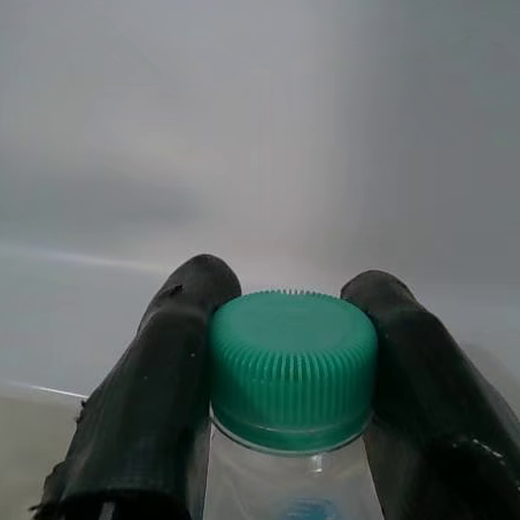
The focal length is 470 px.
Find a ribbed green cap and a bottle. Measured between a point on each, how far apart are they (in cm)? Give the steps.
Ribbed green cap: at (292, 352), depth ~ 7.1 cm
Bottle: at (302, 450), depth ~ 7.4 cm
Difference across the image ~ 1.6 cm
Depth difference = 7.4 - 7.1 = 0.3 cm
Distance = sqrt(difference across the image**2 + depth difference**2) = sqrt(1.6**2 + 0.3**2) = 1.6 cm
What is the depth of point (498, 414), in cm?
6.0
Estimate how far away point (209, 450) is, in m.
0.080
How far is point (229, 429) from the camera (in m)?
0.076
